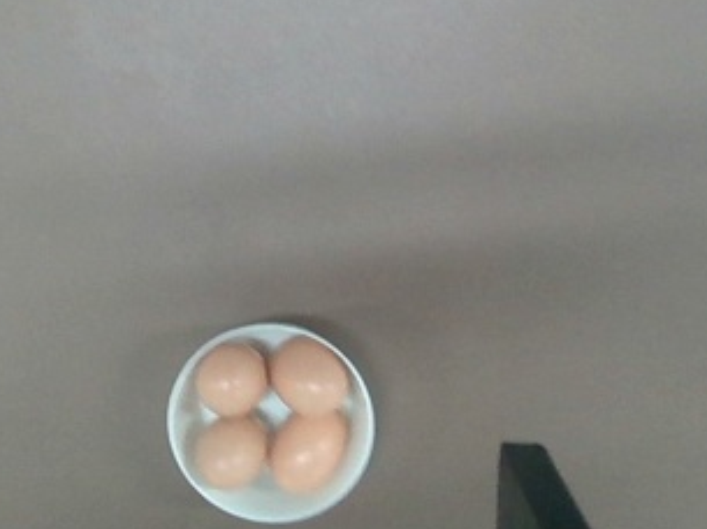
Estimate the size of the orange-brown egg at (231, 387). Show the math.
Real size ≈ 4.0 cm
Edge pixels: (231, 344), (231, 416)
Apparent size = 416 - 344 = 72 px
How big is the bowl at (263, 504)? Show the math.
Real size ≈ 12.2 cm
Edge pixels: (168, 423), (374, 423)
Apparent size = 374 - 168 = 206 px
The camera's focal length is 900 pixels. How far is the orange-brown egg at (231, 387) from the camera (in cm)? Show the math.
Depth = focal length * real size / apparent size = 900 * 4.0 / 72 = 50.0 cm
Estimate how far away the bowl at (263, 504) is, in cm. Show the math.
Depth = focal length * real size / apparent size = 900 * 12.2 / 206 = 53.3 cm
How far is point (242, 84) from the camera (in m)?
0.548
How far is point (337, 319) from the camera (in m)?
0.558
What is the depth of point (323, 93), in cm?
54.7
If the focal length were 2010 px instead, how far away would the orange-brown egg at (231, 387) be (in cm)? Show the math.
Depth = focal length * real size / apparent size = 2010 * 4.0 / 72 = 111.7 cm
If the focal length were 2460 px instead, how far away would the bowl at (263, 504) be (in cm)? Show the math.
Depth = focal length * real size / apparent size = 2460 * 12.2 / 206 = 145.7 cm
